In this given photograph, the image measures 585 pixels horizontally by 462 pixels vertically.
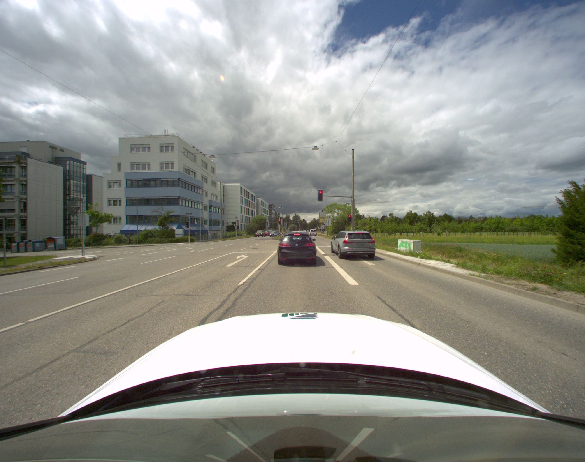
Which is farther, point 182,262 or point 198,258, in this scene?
point 198,258

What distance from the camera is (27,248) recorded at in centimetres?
3091

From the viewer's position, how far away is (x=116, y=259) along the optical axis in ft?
44.1

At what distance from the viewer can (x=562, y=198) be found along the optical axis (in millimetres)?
13346

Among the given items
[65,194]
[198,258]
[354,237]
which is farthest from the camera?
[65,194]

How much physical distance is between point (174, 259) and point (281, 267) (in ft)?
22.7

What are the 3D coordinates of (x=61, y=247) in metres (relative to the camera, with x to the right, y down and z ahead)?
(-33.89, 2.53, 31.53)

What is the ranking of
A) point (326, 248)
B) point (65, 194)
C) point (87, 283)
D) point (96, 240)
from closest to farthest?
point (87, 283) → point (326, 248) → point (96, 240) → point (65, 194)

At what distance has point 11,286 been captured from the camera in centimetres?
675

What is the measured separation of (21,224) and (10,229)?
161 feet

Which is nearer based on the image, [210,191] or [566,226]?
[566,226]

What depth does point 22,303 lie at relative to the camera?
491 cm

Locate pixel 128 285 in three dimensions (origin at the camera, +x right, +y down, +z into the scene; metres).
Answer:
(-4.83, 1.57, 6.27)

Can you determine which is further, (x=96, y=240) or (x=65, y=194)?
(x=65, y=194)

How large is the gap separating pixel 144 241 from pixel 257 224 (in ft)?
91.0

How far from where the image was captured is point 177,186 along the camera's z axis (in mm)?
43792

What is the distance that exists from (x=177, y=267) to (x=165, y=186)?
41.9 metres

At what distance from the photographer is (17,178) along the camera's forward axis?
43358mm

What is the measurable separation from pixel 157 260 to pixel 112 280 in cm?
521

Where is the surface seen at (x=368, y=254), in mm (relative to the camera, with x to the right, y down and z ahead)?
(3792, 1291, 11552)

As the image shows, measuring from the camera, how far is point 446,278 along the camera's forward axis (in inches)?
260

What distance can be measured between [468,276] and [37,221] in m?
71.0

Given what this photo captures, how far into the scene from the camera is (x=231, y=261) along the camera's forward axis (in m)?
10.7
